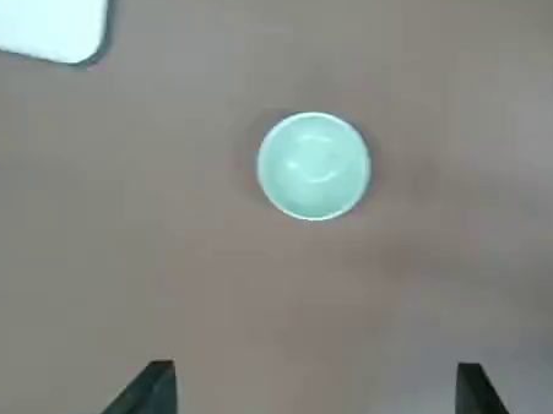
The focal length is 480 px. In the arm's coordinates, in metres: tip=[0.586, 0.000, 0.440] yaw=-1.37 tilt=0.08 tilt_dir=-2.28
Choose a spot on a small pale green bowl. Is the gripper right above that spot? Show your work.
Small pale green bowl: pixel (313, 154)
Going straight down, the gripper lands at: (325, 191)
Offset right in the picture ≈ -0.014 m
Offset up in the picture ≈ 0.045 m
Picture right, in the arm's axes = (cos(yaw), sin(yaw)) = (cos(-1.37), sin(-1.37)) = (0.199, -0.980)
Picture up, in the arm's axes = (-sin(yaw), cos(yaw)) = (0.980, 0.199)
Move = offset right * picture right + offset up * picture up = -0.014 * (0.199, -0.980) + 0.045 * (0.980, 0.199) = (0.041, 0.023) m
Goal = tip + move = (0.586, 0.000) + (0.041, 0.023) = (0.627, 0.023) m
Distance to move = sqrt(0.041^2 + 0.023^2) = 0.047 m
Lined up (within 0.02 m)? 0.047 >= 0.02, so no
